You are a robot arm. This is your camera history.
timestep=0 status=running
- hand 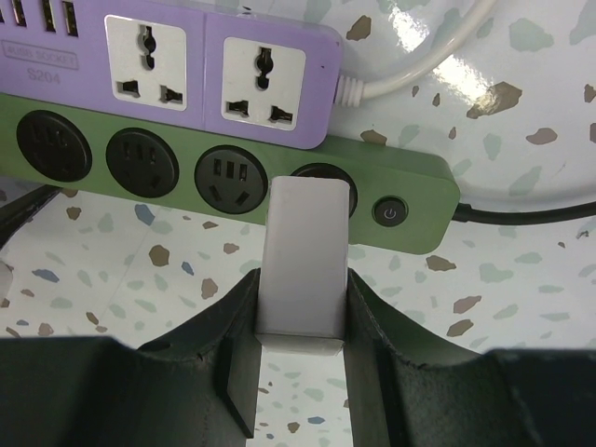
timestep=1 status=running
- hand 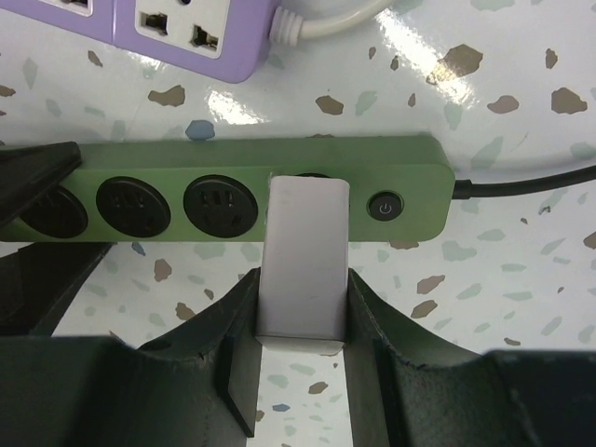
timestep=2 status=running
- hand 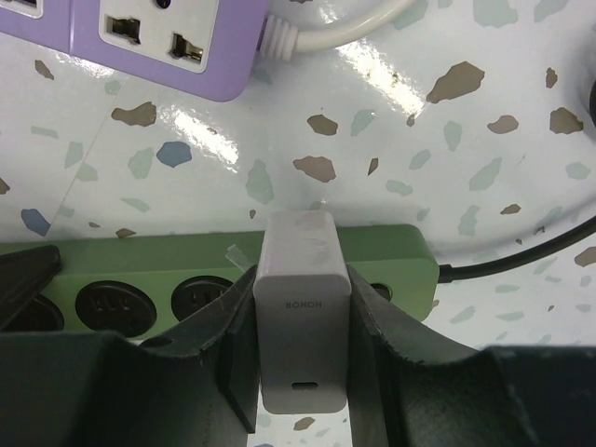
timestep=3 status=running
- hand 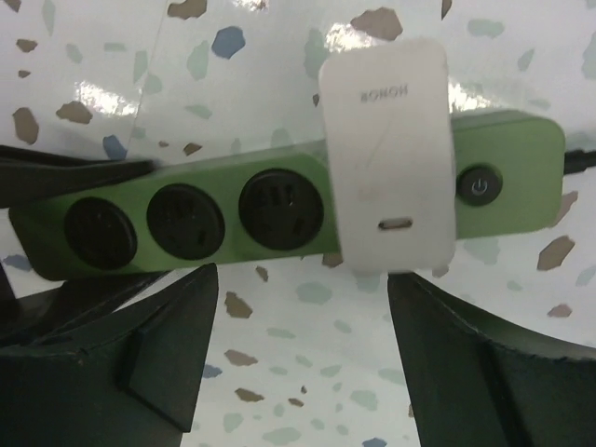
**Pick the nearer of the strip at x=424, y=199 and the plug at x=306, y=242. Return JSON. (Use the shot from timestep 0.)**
{"estimate": "plug"}

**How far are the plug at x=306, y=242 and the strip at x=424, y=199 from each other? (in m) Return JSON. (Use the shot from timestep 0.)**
{"estimate_m": 0.074}

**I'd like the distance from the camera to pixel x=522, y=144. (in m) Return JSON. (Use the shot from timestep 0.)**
{"estimate_m": 0.185}

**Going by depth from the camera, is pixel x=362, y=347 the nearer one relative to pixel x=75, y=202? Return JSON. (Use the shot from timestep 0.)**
{"estimate": true}

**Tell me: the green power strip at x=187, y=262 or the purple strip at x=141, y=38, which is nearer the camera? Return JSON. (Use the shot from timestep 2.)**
{"estimate": "purple strip"}

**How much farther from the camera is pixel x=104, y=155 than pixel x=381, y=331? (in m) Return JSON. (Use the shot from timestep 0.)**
{"estimate_m": 0.100}

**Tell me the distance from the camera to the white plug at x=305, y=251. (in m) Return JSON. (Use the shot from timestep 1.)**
{"estimate_m": 0.130}

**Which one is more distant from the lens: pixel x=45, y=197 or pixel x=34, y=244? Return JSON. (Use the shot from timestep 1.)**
{"estimate": "pixel x=34, y=244"}

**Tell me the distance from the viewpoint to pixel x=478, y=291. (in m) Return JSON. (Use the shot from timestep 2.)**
{"estimate_m": 0.222}

